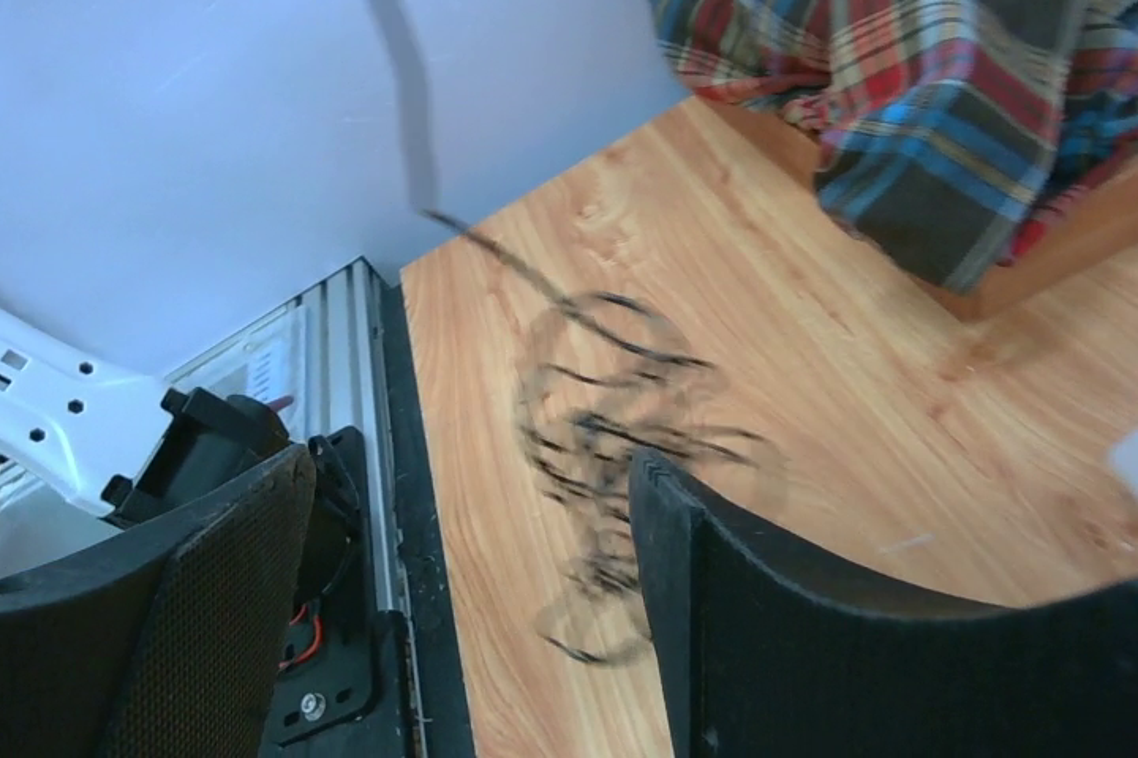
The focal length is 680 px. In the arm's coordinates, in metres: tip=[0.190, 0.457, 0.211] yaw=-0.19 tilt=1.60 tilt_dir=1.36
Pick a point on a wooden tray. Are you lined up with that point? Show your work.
Wooden tray: pixel (1122, 213)
Spot straight below the gripper: (703, 711)
Gap right in the image ≈ 0.226 m
Gap up in the image ≈ 0.162 m
Image right, in the arm's axes = (cos(yaw), sin(yaw)) = (cos(-0.19), sin(-0.19)) = (0.982, -0.189)
Image up, in the arm's axes = (-sin(yaw), cos(yaw)) = (0.189, 0.982)
Move = gap right × image right + gap up × image up = 0.226 × (0.982, -0.189) + 0.162 × (0.189, 0.982) = (0.253, 0.116) m
New position = tip + move = (0.190, 0.457) + (0.253, 0.116) = (0.443, 0.573) m
Distance to move = √(0.253² + 0.116²) = 0.278 m
Lined up (within 0.02 m)? 0.278 ≥ 0.02, so no
